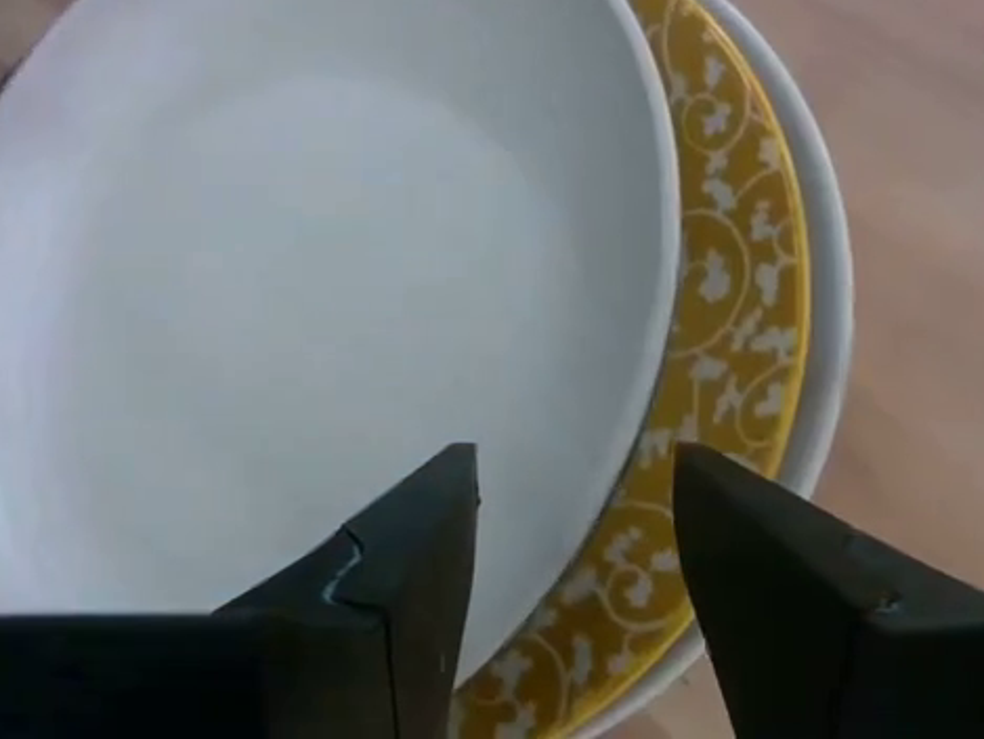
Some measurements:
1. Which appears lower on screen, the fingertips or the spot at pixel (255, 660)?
the spot at pixel (255, 660)
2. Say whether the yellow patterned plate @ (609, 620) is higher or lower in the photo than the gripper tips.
lower
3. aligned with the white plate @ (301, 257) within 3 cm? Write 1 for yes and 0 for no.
0
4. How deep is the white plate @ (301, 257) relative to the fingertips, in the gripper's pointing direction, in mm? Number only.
66
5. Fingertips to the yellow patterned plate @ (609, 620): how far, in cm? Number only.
3.6
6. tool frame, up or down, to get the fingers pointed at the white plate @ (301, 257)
up
